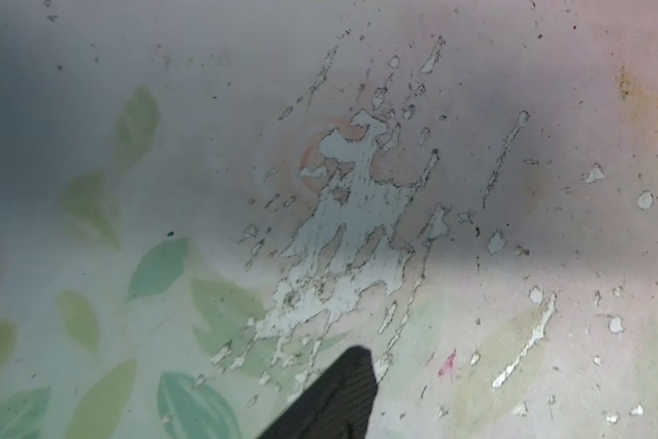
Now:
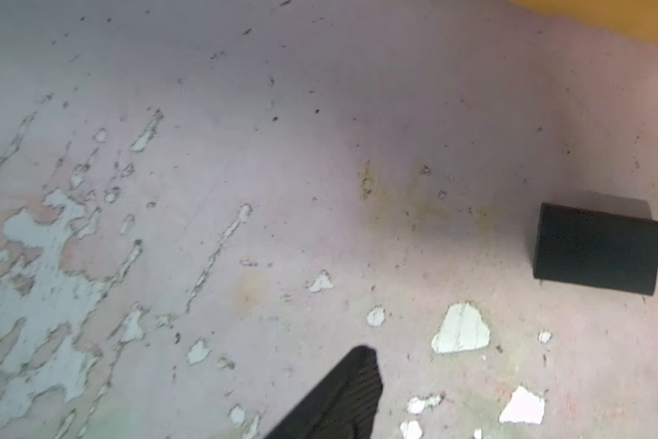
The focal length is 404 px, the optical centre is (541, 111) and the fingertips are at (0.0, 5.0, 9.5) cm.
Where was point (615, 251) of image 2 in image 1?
out of view
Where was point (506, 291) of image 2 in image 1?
out of view
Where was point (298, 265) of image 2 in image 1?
[574, 160]
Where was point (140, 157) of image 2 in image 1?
[430, 78]
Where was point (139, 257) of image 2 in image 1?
[437, 163]
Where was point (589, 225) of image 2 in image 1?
out of view
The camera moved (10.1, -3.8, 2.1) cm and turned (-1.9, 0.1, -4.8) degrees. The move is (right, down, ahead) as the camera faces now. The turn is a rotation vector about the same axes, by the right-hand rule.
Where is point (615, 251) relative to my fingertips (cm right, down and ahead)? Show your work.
Match in image 1: out of view, so can't triangulate
Estimated depth ≈ 14.5 cm
Right of the camera ≈ 2.7 cm
Down from the camera ≈ 4.7 cm
From the fingertips = (right, down, depth) − fingertips = (2.7, 4.7, 14.5) − (0.0, 5.0, 9.5) = (2.7, -0.3, 5.0) cm
Would the fingertips close on that exact spot? no
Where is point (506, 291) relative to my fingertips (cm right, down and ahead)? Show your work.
Match in image 1: out of view, so can't triangulate
Estimated depth ≈ 15.1 cm
Right of the camera ≈ -1.3 cm
Down from the camera ≈ 6.3 cm
From the fingertips = (right, down, depth) − fingertips = (-1.3, 6.3, 15.1) − (0.0, 5.0, 9.5) = (-1.3, 1.3, 5.6) cm
Would the fingertips close on that exact spot? no
